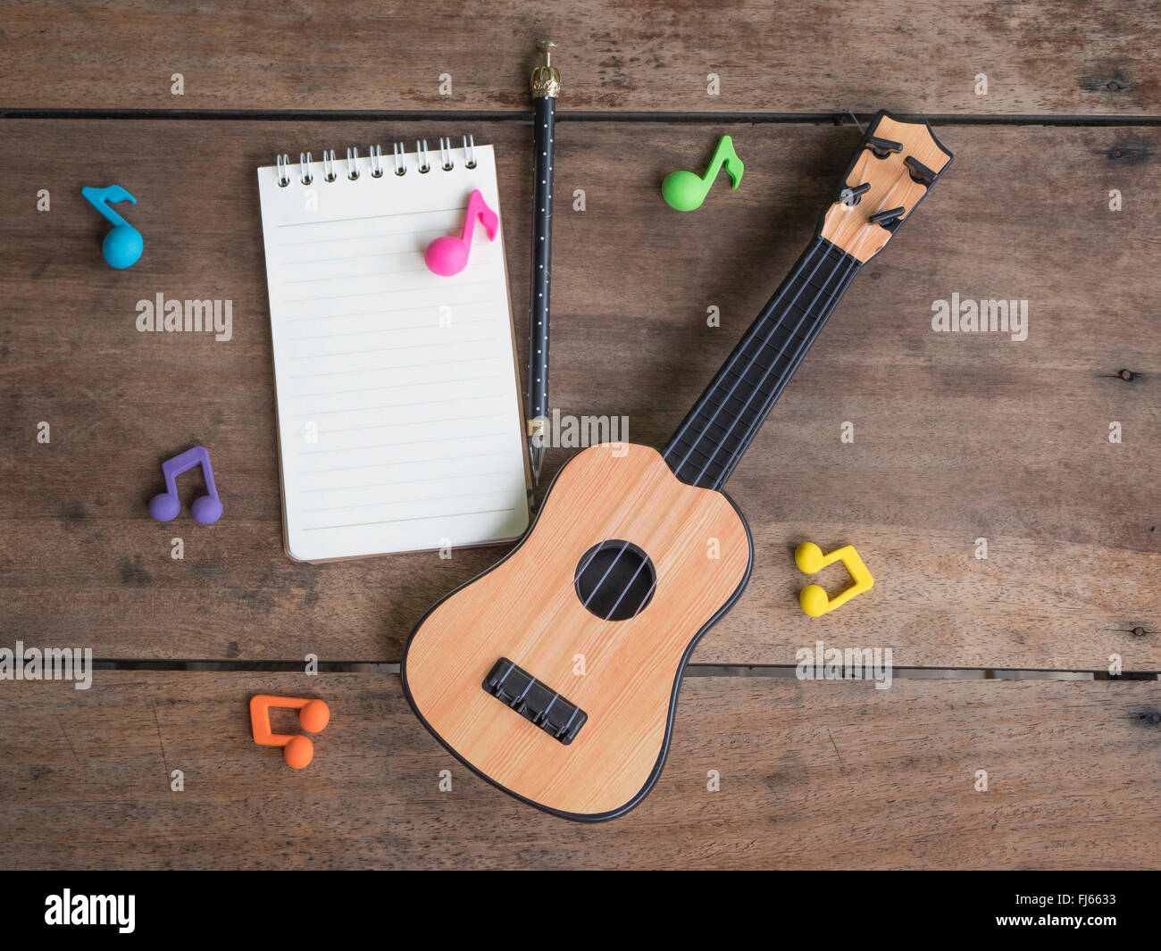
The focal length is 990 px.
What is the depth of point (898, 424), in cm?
35.1
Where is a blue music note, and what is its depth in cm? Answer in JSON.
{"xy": [122, 231], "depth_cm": 34.0}
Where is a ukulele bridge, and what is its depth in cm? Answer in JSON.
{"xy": [534, 700], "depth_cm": 31.6}
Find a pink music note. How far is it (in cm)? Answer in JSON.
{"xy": [460, 246], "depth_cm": 33.6}
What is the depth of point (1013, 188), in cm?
35.5
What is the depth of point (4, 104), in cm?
35.1
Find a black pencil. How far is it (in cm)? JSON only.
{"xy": [541, 246], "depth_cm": 33.9}
